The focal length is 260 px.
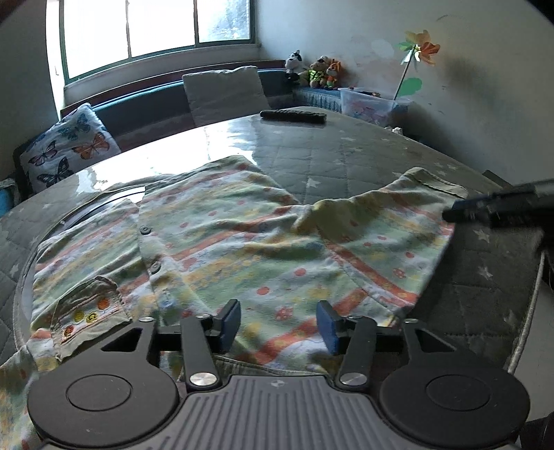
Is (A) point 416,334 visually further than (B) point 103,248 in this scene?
No

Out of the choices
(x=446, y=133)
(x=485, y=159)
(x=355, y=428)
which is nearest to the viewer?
(x=355, y=428)

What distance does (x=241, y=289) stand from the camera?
0.637 feet

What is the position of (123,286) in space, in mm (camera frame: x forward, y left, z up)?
(201, 142, -40)

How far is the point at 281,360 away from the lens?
5.79 inches

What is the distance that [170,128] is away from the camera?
1.59 meters

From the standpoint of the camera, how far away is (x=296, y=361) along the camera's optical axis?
0.14 metres

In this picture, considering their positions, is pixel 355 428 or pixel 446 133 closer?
pixel 355 428

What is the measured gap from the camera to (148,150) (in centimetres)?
47.0

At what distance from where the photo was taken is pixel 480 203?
0.18 metres

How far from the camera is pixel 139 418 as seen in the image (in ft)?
0.13

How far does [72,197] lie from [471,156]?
5.880 ft

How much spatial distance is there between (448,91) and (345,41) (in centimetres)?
91.2

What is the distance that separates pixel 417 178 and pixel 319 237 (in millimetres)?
218

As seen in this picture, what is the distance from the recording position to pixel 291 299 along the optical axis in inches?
7.34

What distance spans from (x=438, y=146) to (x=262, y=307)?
1.68m

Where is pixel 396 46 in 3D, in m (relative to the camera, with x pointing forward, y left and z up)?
(1.201, -0.776, 1.307)

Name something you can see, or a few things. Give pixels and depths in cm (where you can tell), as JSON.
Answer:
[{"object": "round glass-topped table", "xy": [346, 155]}, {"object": "butterfly pillow", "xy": [69, 148], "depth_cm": 105.6}, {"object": "black remote", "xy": [294, 116], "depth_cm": 58.0}, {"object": "clear plastic box", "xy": [370, 104]}]
